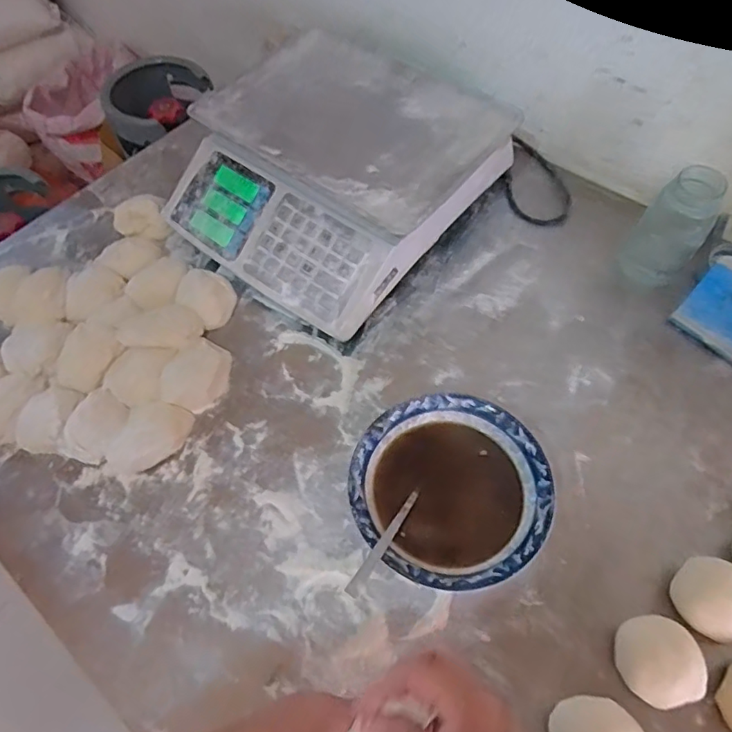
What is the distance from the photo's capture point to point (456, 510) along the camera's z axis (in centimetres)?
48.6

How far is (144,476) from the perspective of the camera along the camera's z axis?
1.792ft

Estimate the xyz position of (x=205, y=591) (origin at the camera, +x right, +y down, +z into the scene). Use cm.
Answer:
(-14.6, 20.4, 48.7)

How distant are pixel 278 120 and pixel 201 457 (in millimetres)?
419

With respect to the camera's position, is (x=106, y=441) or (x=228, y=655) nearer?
(x=228, y=655)

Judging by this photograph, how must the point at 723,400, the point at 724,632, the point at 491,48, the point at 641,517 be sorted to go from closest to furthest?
the point at 724,632 → the point at 641,517 → the point at 723,400 → the point at 491,48

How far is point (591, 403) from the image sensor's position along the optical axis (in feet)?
1.858

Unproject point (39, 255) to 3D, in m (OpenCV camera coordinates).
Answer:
(-0.429, -0.145, 0.706)

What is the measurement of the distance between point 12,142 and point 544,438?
1.221 meters

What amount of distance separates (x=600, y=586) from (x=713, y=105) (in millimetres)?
506

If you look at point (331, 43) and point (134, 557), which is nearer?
point (134, 557)

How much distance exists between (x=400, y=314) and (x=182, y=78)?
0.688 metres

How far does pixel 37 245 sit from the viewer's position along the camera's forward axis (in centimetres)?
71.4

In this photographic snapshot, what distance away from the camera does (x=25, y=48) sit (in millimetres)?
1338

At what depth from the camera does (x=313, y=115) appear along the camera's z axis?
0.674 meters

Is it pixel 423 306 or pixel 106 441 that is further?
pixel 423 306

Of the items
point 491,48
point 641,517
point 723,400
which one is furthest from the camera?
point 491,48

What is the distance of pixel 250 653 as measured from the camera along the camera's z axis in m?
0.459

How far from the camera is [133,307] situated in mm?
637

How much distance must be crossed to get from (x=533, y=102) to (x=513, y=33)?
0.088 metres

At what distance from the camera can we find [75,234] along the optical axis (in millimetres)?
731

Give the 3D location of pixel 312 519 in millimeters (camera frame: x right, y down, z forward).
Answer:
(-51, 148, 516)

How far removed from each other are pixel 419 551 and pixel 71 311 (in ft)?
1.622
